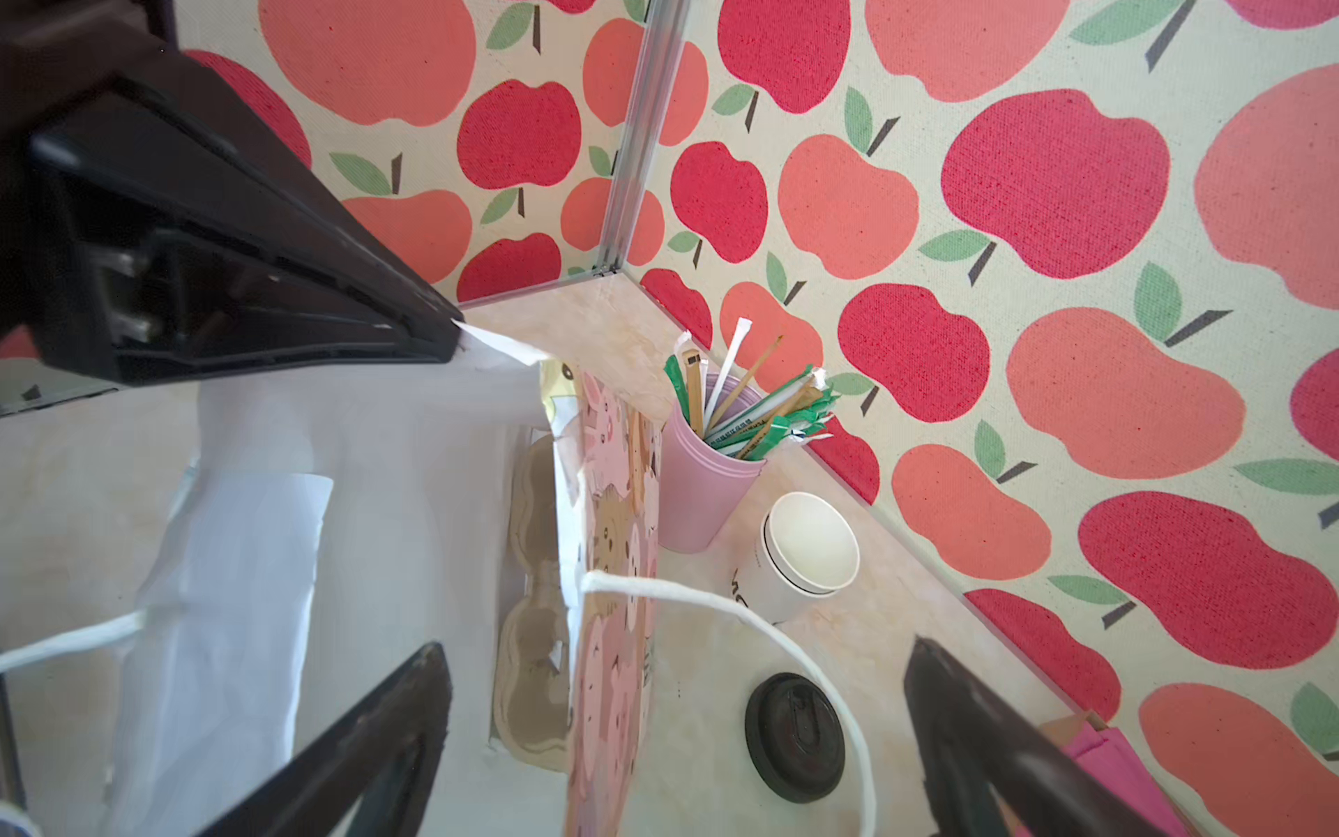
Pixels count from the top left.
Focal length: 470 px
> Can you estimate how wide the black lid at pixel [792, 727] actually is?
It measures about 8.5 centimetres.
